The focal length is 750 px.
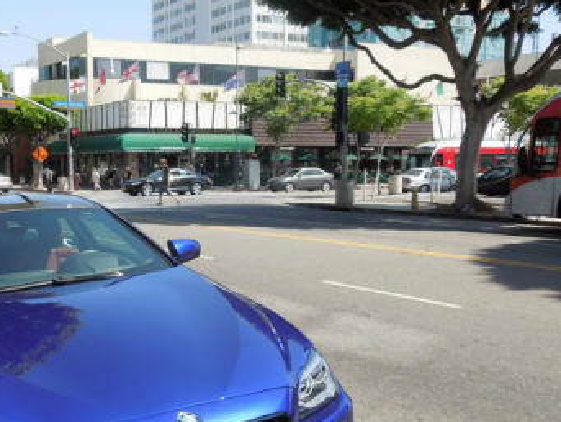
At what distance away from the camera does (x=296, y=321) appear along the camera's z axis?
768 cm

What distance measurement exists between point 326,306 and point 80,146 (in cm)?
5675

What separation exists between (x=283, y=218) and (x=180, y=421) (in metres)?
21.2

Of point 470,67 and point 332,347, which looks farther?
point 470,67

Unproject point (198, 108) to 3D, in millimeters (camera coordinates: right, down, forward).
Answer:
(-6483, -8021, 59836)

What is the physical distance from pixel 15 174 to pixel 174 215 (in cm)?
5101

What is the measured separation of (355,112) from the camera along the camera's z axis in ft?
167

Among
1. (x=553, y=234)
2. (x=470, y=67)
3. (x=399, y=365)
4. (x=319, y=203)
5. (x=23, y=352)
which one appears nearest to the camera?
(x=23, y=352)

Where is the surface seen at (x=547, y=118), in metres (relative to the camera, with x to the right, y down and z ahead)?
(6.35, -2.18, 19.17)

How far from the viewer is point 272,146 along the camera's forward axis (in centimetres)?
6227

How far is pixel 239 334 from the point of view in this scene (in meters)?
3.15

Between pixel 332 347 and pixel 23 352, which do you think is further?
pixel 332 347

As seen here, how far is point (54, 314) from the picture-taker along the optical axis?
3.21 meters

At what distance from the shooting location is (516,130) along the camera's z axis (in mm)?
55346

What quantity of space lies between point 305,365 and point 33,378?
109 centimetres

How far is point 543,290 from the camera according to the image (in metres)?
9.51

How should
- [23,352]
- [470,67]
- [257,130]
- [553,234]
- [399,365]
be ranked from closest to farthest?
[23,352] < [399,365] < [553,234] < [470,67] < [257,130]

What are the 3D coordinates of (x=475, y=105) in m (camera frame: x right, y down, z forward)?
(6.12, -3.31, 25.14)

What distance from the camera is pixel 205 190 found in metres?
54.5

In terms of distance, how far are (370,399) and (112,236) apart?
212 centimetres

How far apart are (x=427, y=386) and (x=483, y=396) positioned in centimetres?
40

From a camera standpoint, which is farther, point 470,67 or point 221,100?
point 221,100

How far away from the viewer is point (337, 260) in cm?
1249
